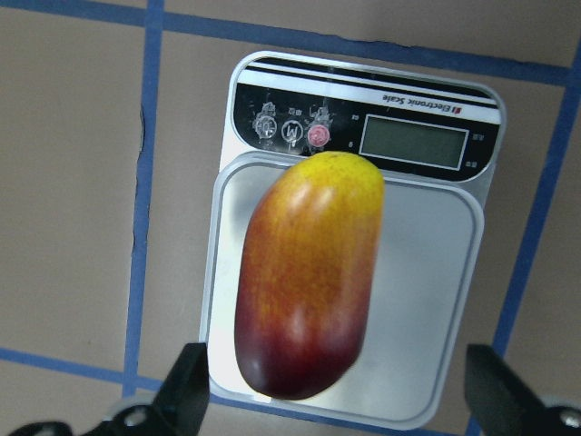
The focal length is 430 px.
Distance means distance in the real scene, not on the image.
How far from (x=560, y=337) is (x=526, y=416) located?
0.212 metres

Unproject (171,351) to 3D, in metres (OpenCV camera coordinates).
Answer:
(-0.090, 0.095, 0.300)

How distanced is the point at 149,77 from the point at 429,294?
0.686 ft

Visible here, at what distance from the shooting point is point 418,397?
259 millimetres

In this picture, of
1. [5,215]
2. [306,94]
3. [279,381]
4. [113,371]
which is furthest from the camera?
[113,371]

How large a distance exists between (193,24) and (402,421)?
10.63 inches

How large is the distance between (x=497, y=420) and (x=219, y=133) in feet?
0.681

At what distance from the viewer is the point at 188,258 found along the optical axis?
282mm

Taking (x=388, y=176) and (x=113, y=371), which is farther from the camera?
(x=113, y=371)

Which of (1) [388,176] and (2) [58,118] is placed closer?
(1) [388,176]

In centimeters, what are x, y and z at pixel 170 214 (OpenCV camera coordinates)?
(-8.3, -0.1, 27.6)

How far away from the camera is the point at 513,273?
0.885 feet

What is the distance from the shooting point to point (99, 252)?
0.285 meters

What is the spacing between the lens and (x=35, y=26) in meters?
0.251

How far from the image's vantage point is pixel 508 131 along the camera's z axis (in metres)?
0.249

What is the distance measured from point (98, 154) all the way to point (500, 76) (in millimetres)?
247

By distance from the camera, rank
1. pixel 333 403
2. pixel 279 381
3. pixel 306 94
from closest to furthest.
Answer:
pixel 279 381 < pixel 306 94 < pixel 333 403

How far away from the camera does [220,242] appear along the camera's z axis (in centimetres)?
24.8

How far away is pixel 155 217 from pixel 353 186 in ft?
0.498

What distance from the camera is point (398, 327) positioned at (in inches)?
9.78

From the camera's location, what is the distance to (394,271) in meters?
0.240

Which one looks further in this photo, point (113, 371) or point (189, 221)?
point (113, 371)

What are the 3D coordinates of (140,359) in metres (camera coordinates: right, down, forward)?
(-0.113, 0.102, 0.303)
